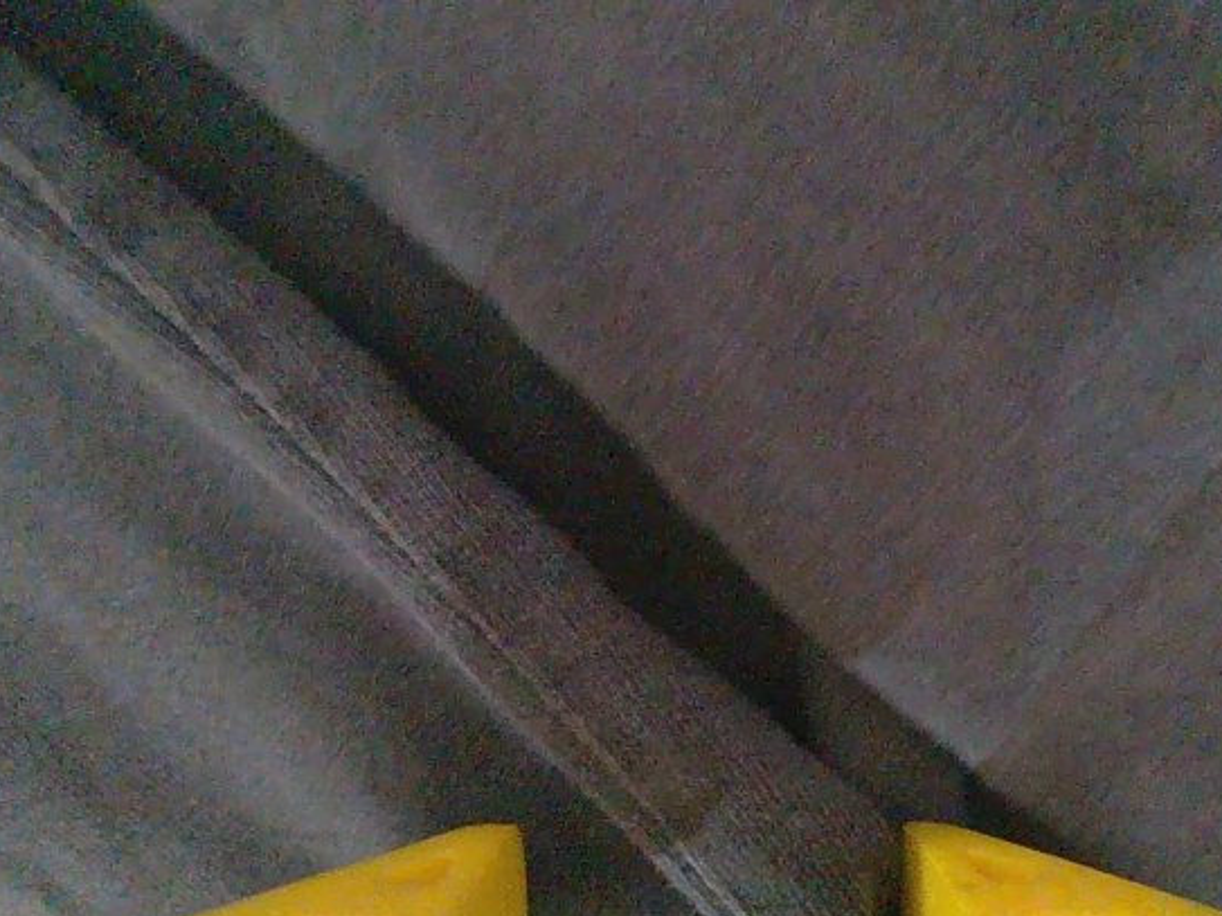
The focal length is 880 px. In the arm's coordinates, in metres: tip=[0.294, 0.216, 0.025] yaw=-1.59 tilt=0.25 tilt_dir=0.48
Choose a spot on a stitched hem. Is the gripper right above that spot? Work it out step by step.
Stitched hem: pixel (541, 676)
Going straight down, the gripper lands at: (710, 863)
Gap right in the picture ≈ -0.017 m
Gap up in the picture ≈ 0.020 m
Picture right, in the arm's axes = (cos(yaw), sin(yaw)) = (cos(-1.59), sin(-1.59)) = (-0.019, -1.000)
Picture up, in the arm's axes = (-sin(yaw), cos(yaw)) = (1.000, -0.019)
Move = gap right * picture right + gap up * picture up = -0.017 * (-0.019, -1.000) + 0.020 * (1.000, -0.019) = (0.020, 0.017) m
New position = tip + move = (0.294, 0.216) + (0.020, 0.017) = (0.314, 0.233) m
Length of the move = sqrt(0.020^2 + 0.017^2) = 0.026 m
Lined up (within 0.02 m)? 0.026 >= 0.02, so no
